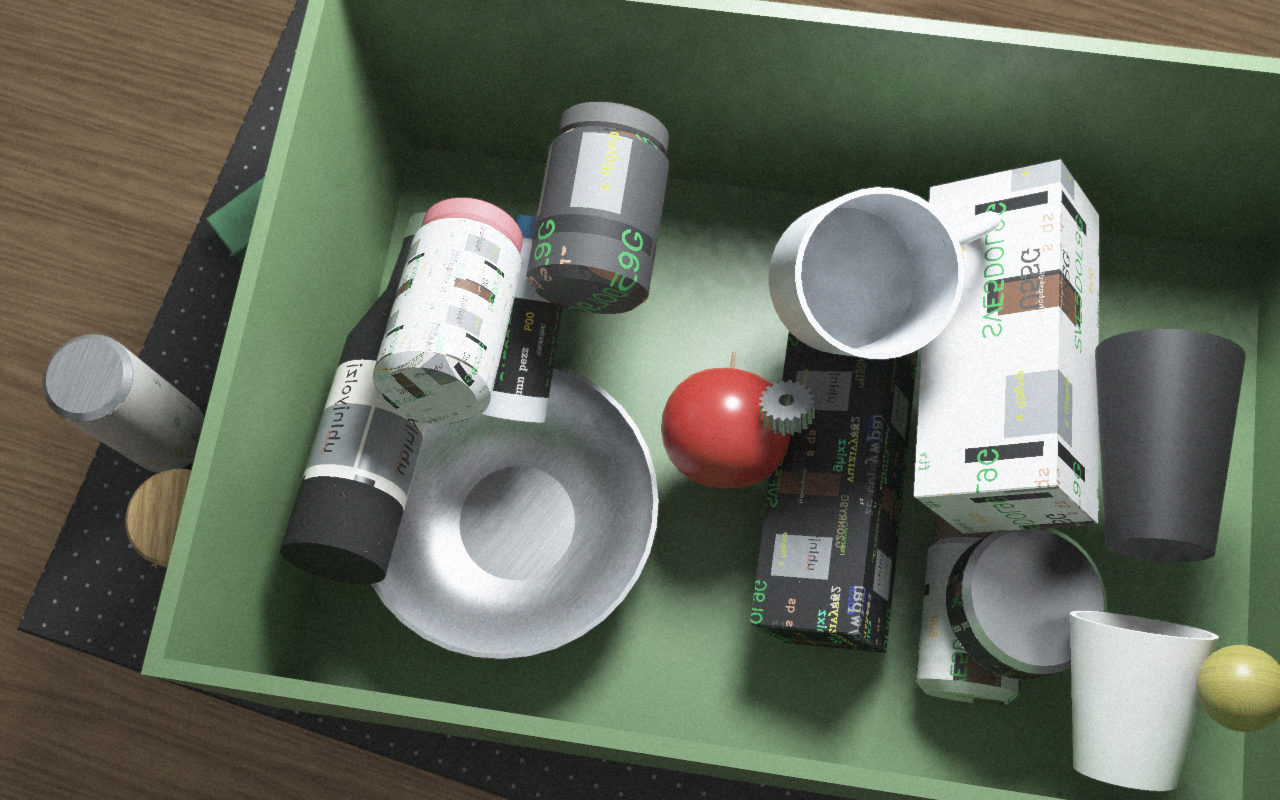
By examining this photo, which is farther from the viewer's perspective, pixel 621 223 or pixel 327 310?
pixel 327 310

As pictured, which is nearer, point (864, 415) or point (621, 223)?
point (621, 223)

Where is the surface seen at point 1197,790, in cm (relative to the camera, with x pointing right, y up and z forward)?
(33.4, -23.4, 83.6)

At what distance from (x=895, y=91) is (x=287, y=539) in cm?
42.8

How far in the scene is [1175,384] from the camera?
73.5 centimetres

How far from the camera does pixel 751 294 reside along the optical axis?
3.075ft

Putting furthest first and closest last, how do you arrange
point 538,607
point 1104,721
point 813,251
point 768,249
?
point 768,249 > point 538,607 > point 813,251 > point 1104,721

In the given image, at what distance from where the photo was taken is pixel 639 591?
884 mm

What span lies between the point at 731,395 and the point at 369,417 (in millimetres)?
206

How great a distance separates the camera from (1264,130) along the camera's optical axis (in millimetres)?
785

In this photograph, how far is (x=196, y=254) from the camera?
0.966m

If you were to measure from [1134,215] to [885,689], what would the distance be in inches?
13.71

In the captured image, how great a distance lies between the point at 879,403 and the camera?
0.825 meters

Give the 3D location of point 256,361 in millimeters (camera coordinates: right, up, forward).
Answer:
(-203, 20, 736)

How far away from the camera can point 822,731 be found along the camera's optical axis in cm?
85.5

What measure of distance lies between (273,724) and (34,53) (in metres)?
0.898

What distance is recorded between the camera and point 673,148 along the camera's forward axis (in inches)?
36.20
